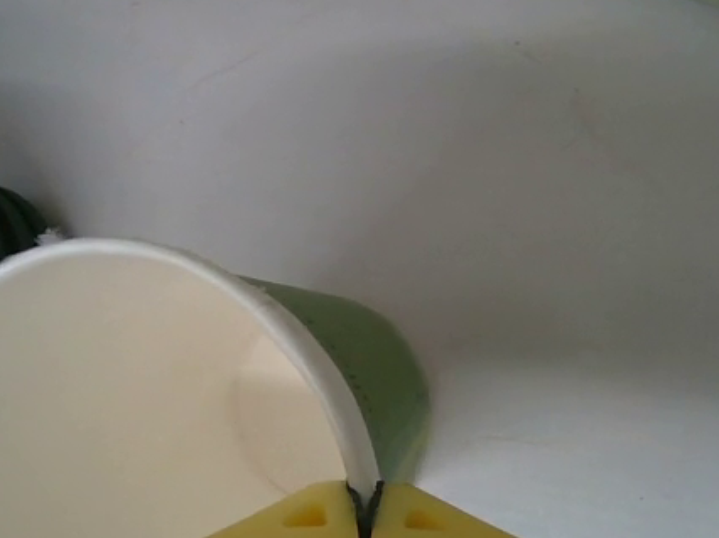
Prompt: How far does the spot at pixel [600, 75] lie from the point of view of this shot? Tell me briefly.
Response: It's about 0.177 m away.

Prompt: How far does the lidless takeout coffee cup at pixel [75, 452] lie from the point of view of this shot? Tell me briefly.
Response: It's about 0.140 m away.

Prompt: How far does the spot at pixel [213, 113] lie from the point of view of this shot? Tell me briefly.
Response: It's about 0.229 m away.

